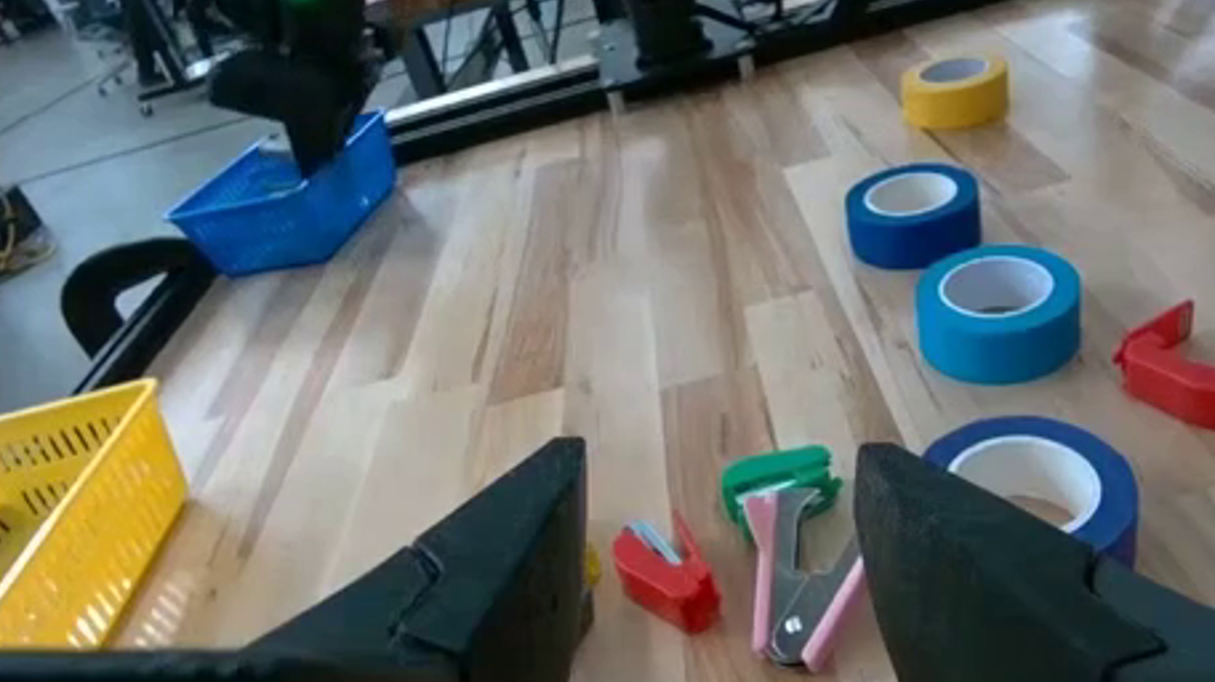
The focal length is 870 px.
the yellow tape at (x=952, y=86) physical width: 6 centimetres
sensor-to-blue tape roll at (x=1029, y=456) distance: 27 centimetres
